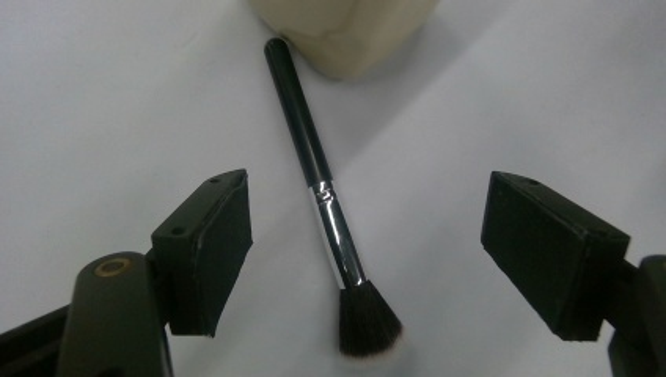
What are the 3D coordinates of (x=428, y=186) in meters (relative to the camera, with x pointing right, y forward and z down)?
(0.047, 0.169, -0.001)

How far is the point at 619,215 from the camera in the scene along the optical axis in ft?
0.583

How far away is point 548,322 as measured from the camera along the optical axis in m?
0.076

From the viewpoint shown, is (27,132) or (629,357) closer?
(629,357)

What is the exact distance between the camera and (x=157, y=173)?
156mm

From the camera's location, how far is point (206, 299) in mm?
70

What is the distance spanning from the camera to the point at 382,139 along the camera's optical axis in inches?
6.72

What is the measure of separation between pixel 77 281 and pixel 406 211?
0.132 metres

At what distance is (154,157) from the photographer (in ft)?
0.514

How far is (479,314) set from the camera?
0.526ft

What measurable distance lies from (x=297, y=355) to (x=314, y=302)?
0.077 feet

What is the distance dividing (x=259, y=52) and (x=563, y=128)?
166mm

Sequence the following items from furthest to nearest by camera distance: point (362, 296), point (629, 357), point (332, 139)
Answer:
point (332, 139) → point (362, 296) → point (629, 357)

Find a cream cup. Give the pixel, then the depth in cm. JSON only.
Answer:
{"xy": [346, 30], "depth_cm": 13.1}

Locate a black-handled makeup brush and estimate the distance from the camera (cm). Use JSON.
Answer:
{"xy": [322, 184], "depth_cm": 15.2}

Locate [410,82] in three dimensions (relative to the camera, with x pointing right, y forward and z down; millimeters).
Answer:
(41, 178, -56)

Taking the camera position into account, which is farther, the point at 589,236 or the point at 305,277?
the point at 305,277

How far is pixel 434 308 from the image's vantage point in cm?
15.8

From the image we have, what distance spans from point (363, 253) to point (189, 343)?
0.278 feet
